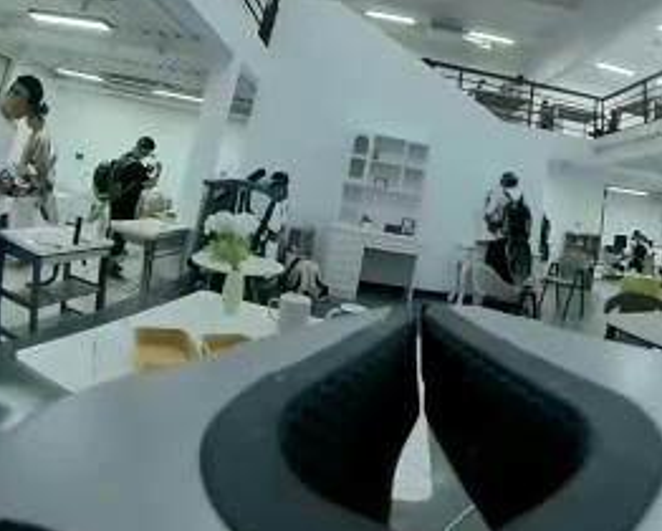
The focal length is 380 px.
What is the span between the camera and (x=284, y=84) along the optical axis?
431.0 cm

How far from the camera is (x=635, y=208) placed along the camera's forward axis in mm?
5144

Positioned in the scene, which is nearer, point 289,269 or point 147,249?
point 147,249

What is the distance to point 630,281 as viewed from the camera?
4.933 meters

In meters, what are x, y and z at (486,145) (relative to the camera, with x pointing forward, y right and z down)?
(4.281, 1.917, -1.422)

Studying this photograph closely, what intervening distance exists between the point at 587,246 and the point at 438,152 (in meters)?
3.201

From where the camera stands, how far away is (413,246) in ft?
14.112

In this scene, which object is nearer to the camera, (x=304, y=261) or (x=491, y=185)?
(x=304, y=261)

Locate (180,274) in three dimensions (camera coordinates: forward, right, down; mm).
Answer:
(3993, -1516, 136)

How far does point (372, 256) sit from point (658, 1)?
6565mm

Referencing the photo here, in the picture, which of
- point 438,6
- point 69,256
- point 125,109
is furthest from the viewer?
point 438,6

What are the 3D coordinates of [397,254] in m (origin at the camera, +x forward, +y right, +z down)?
(4.451, 0.763, -0.115)

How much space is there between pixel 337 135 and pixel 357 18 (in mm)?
1573

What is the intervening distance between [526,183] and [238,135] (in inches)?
189.62

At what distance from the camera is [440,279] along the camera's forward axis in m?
4.555

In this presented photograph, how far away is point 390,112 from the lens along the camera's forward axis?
4257mm

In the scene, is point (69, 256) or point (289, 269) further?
point (289, 269)

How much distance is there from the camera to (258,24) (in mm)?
4233

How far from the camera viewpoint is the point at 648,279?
474.7 centimetres

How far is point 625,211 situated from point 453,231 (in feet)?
11.347

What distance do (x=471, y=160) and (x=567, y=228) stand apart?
2.377 m

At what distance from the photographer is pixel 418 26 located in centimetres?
736.3

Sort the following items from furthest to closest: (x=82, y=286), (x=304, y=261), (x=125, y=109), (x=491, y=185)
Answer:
(x=125, y=109) > (x=491, y=185) > (x=304, y=261) > (x=82, y=286)
